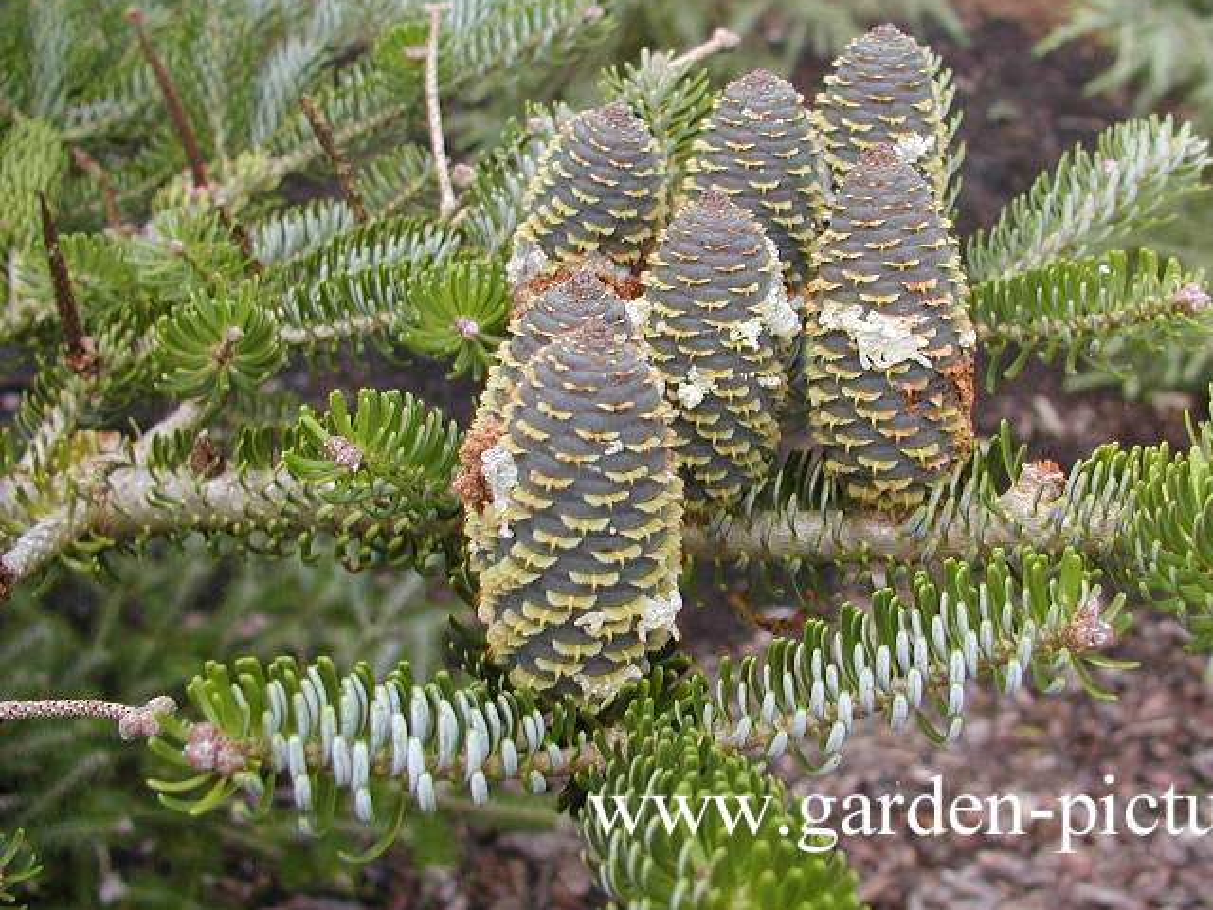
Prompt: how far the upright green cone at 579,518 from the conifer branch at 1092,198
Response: 14.5cm

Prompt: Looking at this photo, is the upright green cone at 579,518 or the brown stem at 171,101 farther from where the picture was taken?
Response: the brown stem

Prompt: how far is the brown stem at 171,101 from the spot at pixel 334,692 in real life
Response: 14.6cm

